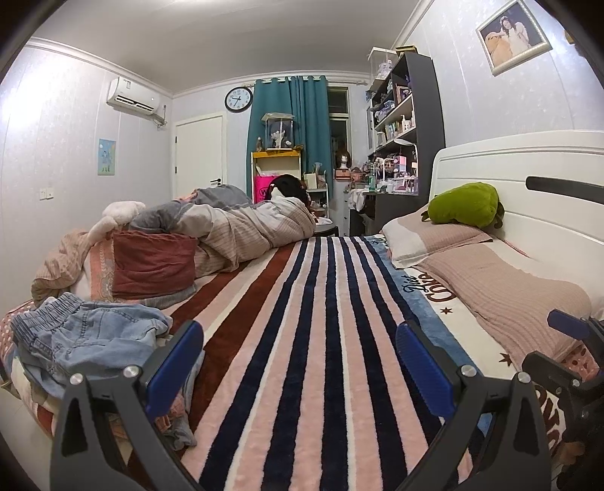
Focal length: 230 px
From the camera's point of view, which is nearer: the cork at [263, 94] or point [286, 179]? Can't see any cork.
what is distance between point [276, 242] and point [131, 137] 262 cm.
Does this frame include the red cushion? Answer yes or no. Yes.
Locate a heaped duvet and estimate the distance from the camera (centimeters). [242, 230], 90 cm
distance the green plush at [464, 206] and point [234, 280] 98 cm.
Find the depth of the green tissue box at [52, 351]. No green tissue box in this image.
